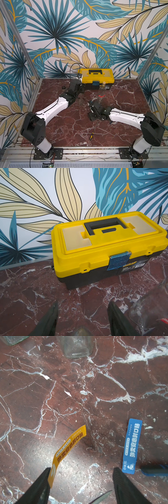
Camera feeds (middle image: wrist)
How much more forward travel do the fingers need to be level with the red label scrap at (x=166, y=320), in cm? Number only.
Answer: 5.0
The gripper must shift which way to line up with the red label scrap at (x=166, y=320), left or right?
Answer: right
